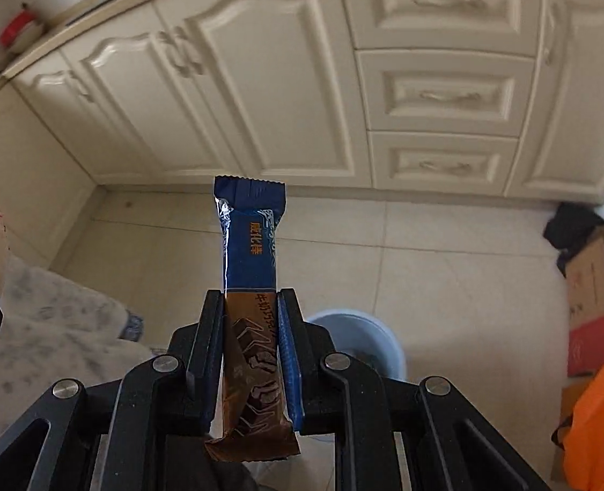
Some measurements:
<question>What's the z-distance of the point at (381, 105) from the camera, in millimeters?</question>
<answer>Roughly 718 mm.</answer>
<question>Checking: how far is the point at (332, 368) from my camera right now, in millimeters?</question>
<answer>81 mm, roughly.</answer>
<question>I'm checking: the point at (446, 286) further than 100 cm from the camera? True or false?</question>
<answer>false</answer>
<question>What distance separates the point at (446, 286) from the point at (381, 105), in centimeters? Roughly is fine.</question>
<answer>The distance is about 51 cm.</answer>
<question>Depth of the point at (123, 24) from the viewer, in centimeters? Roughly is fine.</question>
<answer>Its depth is about 59 cm.</answer>
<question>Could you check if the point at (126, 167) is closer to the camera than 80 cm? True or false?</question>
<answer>false</answer>
